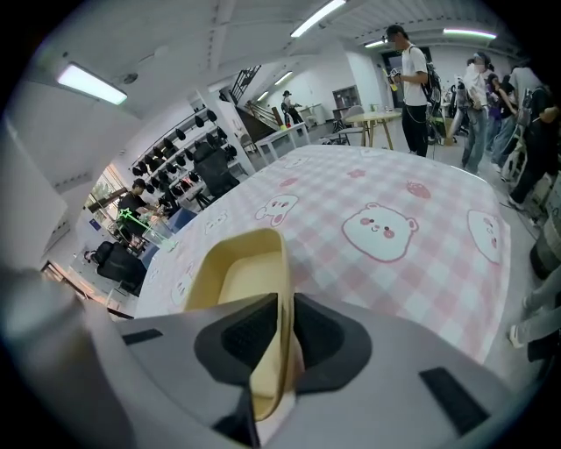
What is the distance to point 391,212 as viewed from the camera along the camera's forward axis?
0.161m

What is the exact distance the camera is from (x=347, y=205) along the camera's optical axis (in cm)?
20.7

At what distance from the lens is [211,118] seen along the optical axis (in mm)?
2013

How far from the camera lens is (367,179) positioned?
22.9cm

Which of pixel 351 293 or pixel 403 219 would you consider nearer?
pixel 351 293

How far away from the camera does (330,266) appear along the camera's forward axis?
156 millimetres

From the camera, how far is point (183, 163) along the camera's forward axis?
214.6 cm

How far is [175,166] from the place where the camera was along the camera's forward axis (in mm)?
2172

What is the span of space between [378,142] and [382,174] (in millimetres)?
3197

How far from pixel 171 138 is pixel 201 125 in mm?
677

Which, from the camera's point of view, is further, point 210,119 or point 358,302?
point 210,119

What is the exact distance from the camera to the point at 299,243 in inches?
7.86

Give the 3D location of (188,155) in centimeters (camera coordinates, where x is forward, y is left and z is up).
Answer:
(213.9, 186.2, 143.8)

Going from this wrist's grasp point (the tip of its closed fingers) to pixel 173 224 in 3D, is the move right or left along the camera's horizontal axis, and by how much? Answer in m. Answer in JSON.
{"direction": "left", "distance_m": 1.147}

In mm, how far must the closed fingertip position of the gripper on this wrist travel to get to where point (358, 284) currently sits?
93

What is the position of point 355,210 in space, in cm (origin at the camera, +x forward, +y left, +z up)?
(19.3, -11.6, 2.8)

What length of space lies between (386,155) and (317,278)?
13.50 inches

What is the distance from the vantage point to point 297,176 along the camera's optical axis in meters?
0.361

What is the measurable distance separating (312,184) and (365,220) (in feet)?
0.534

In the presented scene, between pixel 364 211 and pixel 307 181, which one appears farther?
pixel 307 181

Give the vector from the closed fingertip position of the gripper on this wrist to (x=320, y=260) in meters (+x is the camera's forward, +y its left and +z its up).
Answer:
(0.060, -0.057, 0.009)

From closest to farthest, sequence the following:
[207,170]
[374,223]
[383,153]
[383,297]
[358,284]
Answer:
[383,297] → [358,284] → [374,223] → [383,153] → [207,170]

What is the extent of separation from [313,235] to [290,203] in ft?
0.352

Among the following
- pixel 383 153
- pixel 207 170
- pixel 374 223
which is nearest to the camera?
pixel 374 223

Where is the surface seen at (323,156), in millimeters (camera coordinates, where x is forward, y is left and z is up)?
(391, -136, 231)

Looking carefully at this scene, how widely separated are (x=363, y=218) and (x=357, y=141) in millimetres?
3587

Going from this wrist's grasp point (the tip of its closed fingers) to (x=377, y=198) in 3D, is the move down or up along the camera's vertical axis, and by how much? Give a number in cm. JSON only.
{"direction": "up", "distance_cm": 10.1}
